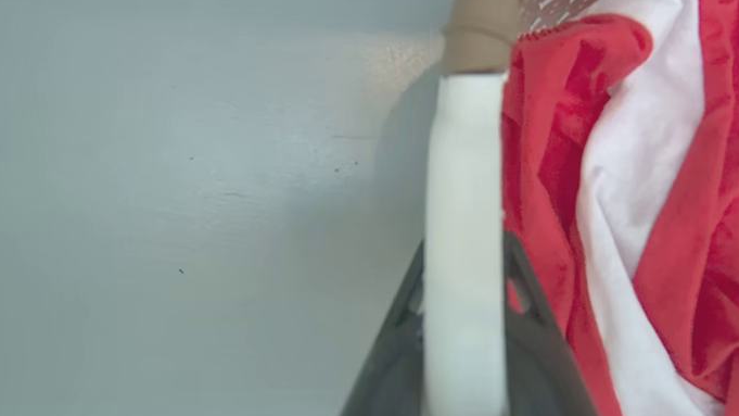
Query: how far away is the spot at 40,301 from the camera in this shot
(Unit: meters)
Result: Looks like 0.225m.
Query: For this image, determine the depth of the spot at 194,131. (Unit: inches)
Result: It's roughly 8.9in from the lens.
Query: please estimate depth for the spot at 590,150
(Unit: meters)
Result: Around 0.136m.
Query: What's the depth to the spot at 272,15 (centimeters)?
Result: The depth is 22.6cm.
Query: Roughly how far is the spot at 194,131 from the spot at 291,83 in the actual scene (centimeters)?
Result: It's about 4.3cm.
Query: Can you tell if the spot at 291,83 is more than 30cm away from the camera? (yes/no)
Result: no
